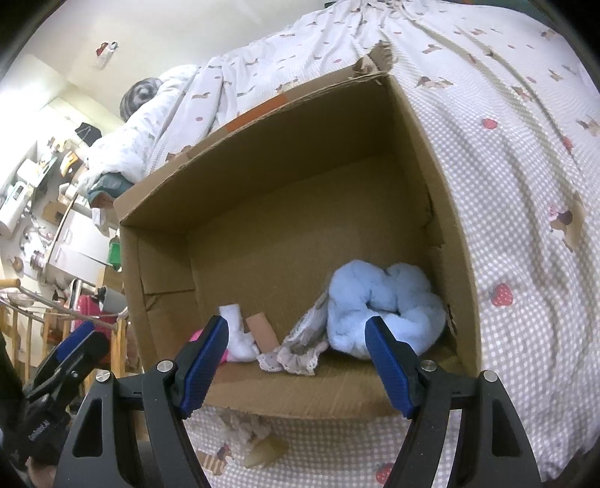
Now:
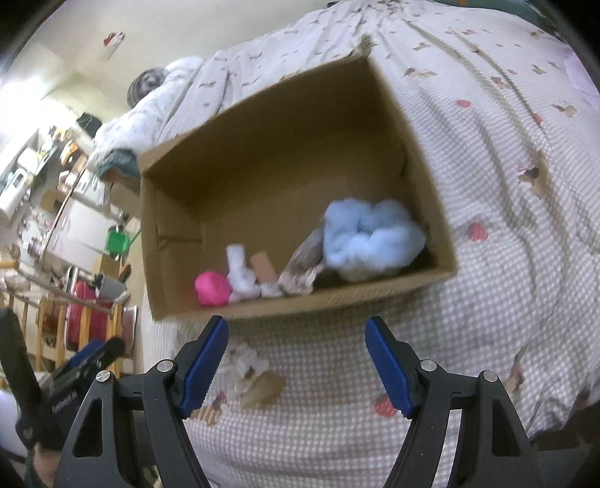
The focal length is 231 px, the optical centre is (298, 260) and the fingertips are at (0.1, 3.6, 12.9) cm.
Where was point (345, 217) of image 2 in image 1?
[354, 292]
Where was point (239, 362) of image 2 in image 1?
[241, 429]
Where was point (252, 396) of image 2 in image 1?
[255, 458]
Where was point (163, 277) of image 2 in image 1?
[154, 339]
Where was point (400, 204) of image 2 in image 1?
[419, 271]
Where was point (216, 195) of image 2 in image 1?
[206, 240]
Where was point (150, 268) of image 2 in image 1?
[139, 333]
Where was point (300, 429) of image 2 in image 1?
[303, 487]
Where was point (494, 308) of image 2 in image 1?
[509, 390]
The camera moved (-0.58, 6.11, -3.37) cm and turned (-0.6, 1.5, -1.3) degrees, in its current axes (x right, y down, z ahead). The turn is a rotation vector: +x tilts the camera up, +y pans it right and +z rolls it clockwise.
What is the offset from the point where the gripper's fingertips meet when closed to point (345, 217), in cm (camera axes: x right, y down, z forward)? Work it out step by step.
Match in image 1: (354, 292)
Lens distortion: small
Without the rotation = (354, 292) rotated by (0.6, -1.5, 1.3) degrees = (347, 291)
Parallax in y = 291 - 217 = 74 px
Pixels from centre = 291 - 260 = 31 px
Depth = (focal length * move down - pixels from centre * move ahead) / parallax = (231 * 6.11 - 31 * (-3.37)) / 74 = (1411.41 - (-104.47)) / 74 = 1515.88 / 74 = 20.5 cm
Right of the camera ≈ 4.3 cm
Down from the camera ≈ -3.8 cm
From the fingertips = (right, down, depth) - fingertips = (4.3, -3.8, 20.5) - (0.1, 3.6, 12.9) = (4.2, -7.4, 7.6) cm
Between the fingers? no
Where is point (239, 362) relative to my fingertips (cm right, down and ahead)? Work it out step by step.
Match in image 1: (241, 429)
Lens distortion: too large to triangulate
Depth by eye ≈ 21.3 cm
Right of the camera ≈ -5.9 cm
Down from the camera ≈ 10.4 cm
From the fingertips = (right, down, depth) - fingertips = (-5.9, 10.4, 21.3) - (0.1, 3.6, 12.9) = (-6.0, 6.8, 8.4) cm
Between the fingers? no
